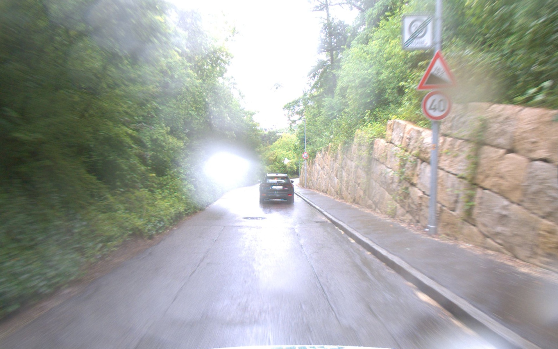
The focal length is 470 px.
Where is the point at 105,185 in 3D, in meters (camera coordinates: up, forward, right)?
(-0.30, 10.85, -4.13)

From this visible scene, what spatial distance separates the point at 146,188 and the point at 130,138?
2167 mm

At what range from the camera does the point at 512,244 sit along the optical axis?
23.7 feet

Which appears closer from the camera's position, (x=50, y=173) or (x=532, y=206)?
(x=532, y=206)

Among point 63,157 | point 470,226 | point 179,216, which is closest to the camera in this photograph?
point 470,226

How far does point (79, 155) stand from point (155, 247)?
3069 mm

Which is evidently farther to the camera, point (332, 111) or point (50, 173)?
point (332, 111)

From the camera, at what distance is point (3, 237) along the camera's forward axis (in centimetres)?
541

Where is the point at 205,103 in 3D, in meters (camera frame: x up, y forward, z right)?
(2.77, 19.96, -3.34)

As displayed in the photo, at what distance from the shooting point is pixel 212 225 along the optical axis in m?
13.7

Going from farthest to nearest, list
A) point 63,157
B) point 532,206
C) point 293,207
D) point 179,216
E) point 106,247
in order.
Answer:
point 293,207, point 179,216, point 63,157, point 106,247, point 532,206

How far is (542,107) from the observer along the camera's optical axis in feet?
24.2

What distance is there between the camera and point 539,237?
6600 millimetres

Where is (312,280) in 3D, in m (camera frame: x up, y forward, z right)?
(-1.53, 6.93, 0.43)

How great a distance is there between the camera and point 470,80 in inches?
434

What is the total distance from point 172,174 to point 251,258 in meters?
7.56

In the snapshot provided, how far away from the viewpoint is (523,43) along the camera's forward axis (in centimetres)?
819

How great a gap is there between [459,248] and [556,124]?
2635mm

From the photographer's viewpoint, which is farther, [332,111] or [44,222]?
[332,111]

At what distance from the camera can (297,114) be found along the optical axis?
178ft

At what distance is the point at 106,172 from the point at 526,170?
989 cm

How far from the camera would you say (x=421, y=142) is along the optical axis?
39.3 ft

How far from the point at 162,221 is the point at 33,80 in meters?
5.82
